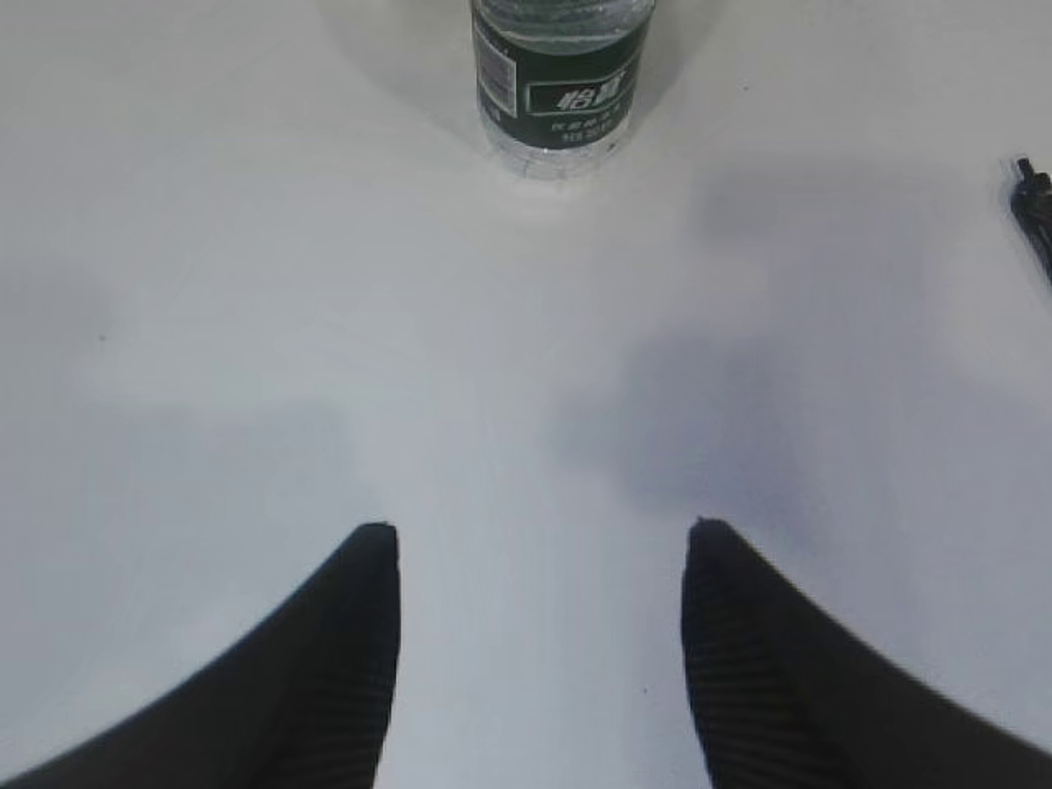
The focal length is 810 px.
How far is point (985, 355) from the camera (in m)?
0.308
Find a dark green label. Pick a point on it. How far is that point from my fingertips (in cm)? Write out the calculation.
Where the fingertips would meet: at (541, 580), depth ≈ 12.0 cm
Dark green label: at (556, 102), depth ≈ 27.2 cm
Ahead = object depth - fingertip depth = 27.2 - 12.0 = 15.2 cm
Right of the fingertips ≈ 0.8 cm
Down from the fingertips ≈ -12.1 cm
Distance = √(ahead² + right² + down²) = √(15.2² + 0.8² + (-12.1)²) = 19.4 cm
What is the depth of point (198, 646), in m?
0.277
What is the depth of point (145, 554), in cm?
28.5
